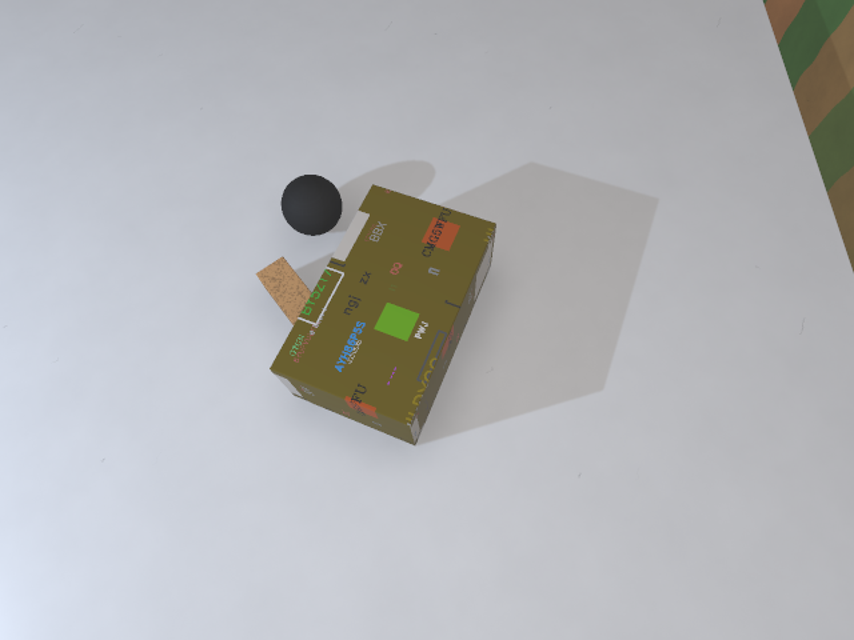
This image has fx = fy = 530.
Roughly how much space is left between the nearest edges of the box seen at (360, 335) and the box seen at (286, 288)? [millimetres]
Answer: 6mm.
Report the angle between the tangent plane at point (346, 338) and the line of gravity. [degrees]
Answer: 90 deg.
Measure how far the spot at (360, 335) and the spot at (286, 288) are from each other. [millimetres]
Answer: 108mm.
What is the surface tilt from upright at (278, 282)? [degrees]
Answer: 90 deg.
